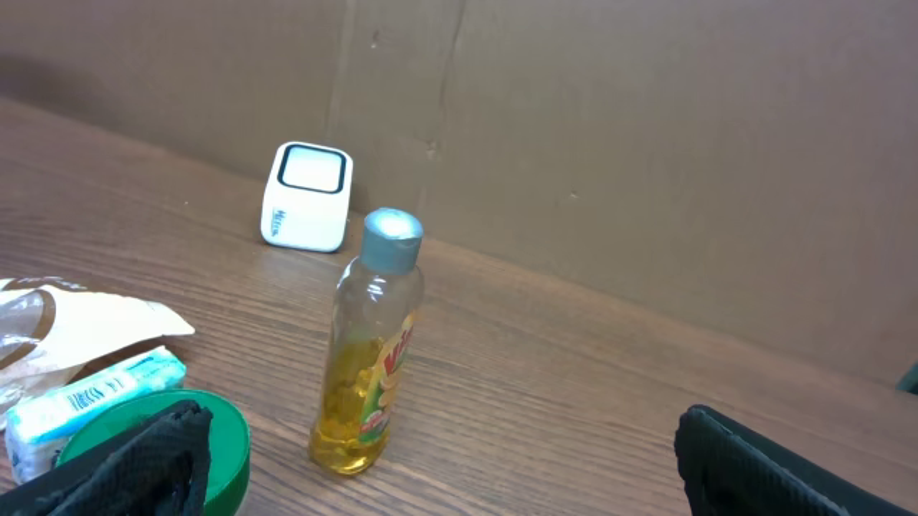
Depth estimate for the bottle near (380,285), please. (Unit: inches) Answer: 9.4 in
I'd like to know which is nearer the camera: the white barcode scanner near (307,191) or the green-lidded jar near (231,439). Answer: the green-lidded jar
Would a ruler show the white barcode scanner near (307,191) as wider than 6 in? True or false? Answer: false
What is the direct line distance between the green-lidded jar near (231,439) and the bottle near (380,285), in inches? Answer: 3.7 in
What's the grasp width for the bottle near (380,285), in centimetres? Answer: 4.1 cm
